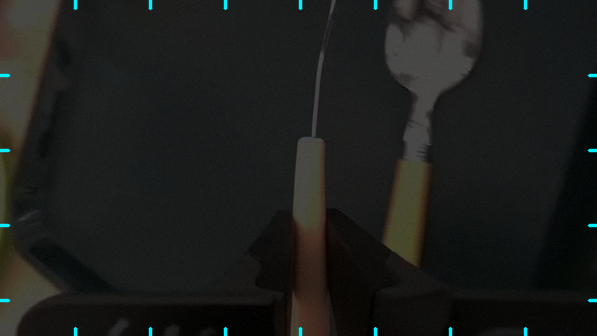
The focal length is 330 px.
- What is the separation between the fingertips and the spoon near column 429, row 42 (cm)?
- 11.3 cm.
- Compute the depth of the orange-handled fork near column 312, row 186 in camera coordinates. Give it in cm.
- 9.8 cm.
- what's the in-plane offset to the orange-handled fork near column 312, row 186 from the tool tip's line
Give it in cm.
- 0.2 cm to the right and 1.6 cm up.
